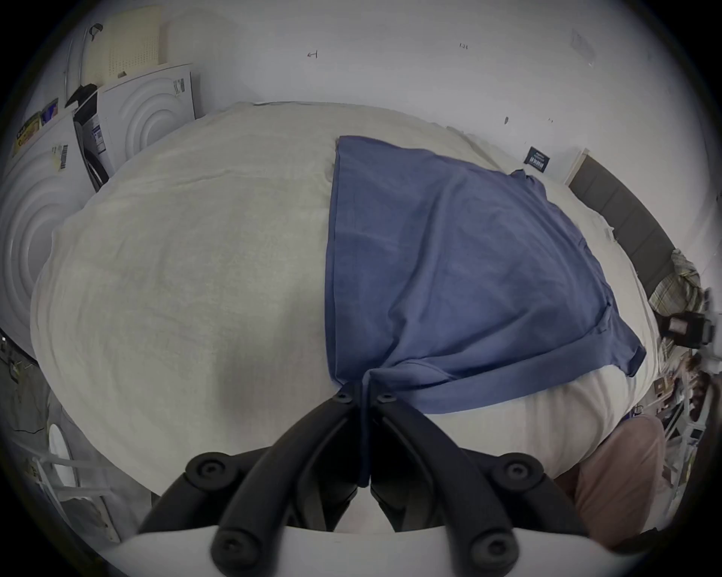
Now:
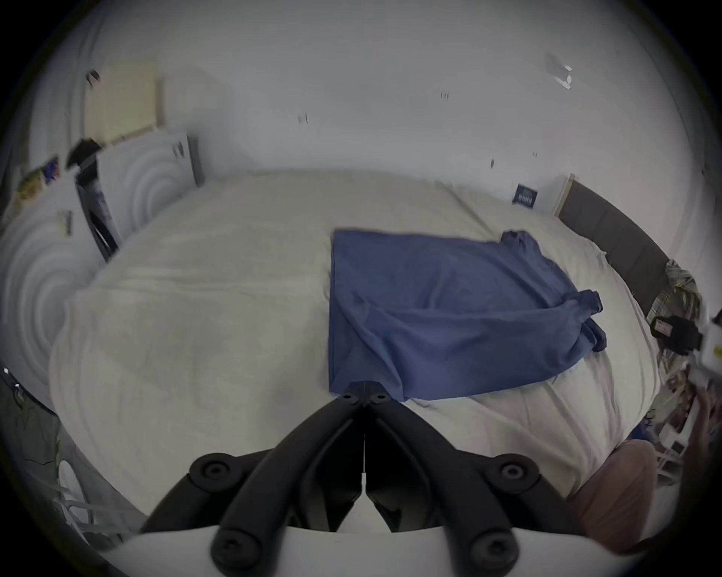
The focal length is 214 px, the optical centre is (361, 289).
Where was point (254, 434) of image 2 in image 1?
[213, 309]
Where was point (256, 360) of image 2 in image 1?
[236, 228]
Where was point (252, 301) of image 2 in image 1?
[242, 182]
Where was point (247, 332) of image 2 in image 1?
[231, 205]
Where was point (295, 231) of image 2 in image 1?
[297, 136]
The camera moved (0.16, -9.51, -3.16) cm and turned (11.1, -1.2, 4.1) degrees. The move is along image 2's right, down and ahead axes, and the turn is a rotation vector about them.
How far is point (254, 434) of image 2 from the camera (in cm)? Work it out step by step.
Same point in image 1: (213, 309)
Lens distortion: too large to triangulate
Depth by eye ≈ 16.1 cm
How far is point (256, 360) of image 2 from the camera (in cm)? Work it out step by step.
Same point in image 1: (236, 228)
Lens distortion: too large to triangulate
Depth by eye ≈ 21.8 cm
